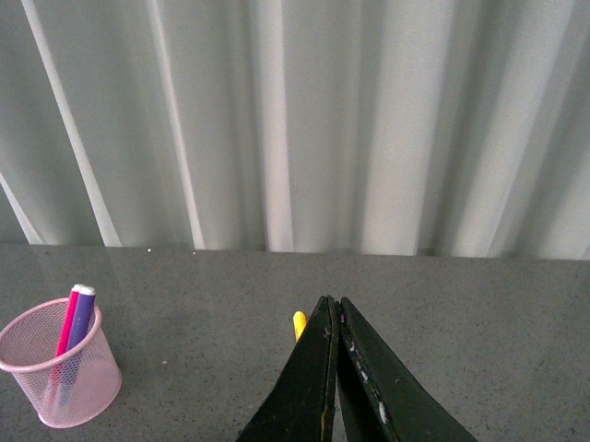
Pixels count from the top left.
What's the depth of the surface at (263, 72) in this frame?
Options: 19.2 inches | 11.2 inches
19.2 inches
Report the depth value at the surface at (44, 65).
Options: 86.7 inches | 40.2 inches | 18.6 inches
18.6 inches
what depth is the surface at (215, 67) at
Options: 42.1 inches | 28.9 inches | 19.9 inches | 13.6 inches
19.9 inches
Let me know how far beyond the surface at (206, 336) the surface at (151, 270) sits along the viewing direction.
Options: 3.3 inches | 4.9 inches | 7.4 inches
4.9 inches
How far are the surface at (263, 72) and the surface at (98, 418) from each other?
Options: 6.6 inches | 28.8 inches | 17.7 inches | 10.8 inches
17.7 inches
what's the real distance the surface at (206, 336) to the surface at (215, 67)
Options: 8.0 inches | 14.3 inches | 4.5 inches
14.3 inches
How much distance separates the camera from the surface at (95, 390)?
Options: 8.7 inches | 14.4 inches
14.4 inches
